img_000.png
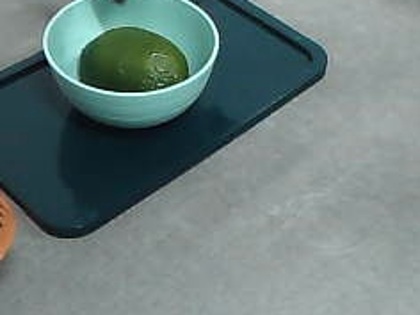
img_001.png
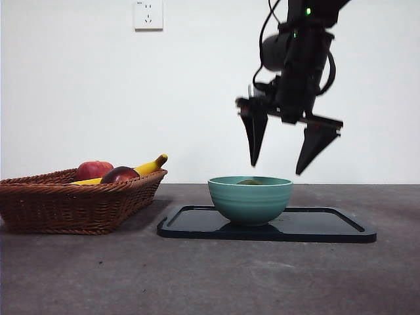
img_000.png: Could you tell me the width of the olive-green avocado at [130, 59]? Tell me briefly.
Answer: The olive-green avocado at [130, 59]: about 7.4 cm.
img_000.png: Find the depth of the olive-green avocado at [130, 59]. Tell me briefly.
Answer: Its depth is about 56.0 cm.
